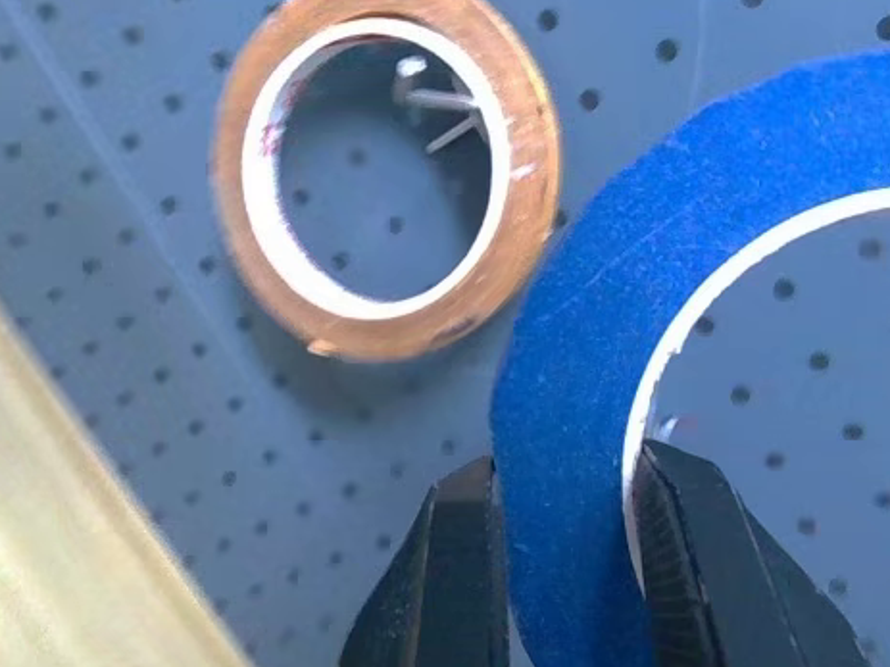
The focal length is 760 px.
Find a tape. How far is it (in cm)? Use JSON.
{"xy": [379, 0], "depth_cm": 19.1}
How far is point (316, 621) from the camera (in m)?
0.318
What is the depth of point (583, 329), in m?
0.094
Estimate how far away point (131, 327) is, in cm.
28.4
